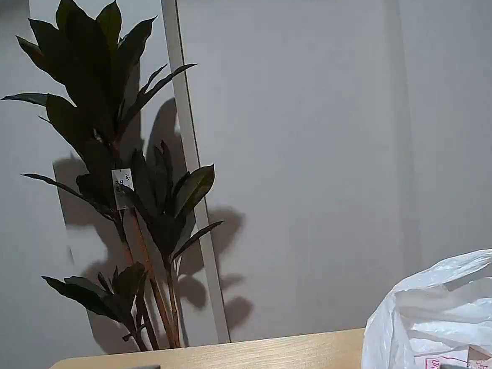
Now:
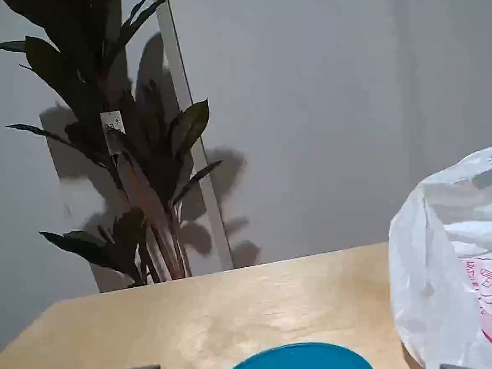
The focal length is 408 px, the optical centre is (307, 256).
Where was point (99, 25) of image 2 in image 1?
[117, 89]
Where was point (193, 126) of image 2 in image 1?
[198, 188]
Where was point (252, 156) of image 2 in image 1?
[251, 217]
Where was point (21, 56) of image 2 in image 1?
[41, 108]
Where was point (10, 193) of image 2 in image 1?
[16, 233]
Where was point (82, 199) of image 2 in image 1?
[85, 246]
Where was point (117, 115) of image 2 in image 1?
[127, 172]
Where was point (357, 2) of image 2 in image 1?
[359, 82]
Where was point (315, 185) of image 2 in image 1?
[310, 248]
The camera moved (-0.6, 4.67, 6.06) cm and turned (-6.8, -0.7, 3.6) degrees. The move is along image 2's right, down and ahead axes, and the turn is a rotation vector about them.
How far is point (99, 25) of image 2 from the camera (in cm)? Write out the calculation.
Same point in image 1: (117, 89)
Lens distortion: too large to triangulate
Depth ~ 105.9 cm
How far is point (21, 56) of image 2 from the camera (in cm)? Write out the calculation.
Same point in image 1: (41, 108)
Lens distortion: too large to triangulate
Depth ~ 138.1 cm
